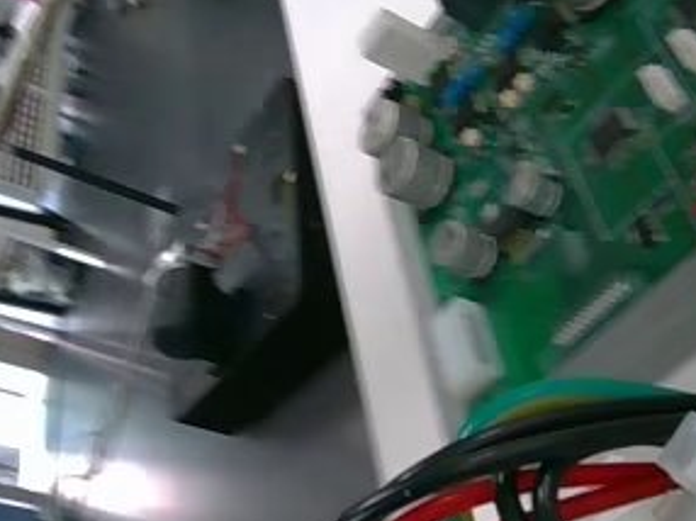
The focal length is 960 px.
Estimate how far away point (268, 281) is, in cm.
202.2
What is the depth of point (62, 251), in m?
3.801
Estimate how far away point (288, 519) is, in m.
2.005
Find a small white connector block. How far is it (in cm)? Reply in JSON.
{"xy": [397, 45], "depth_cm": 29.5}
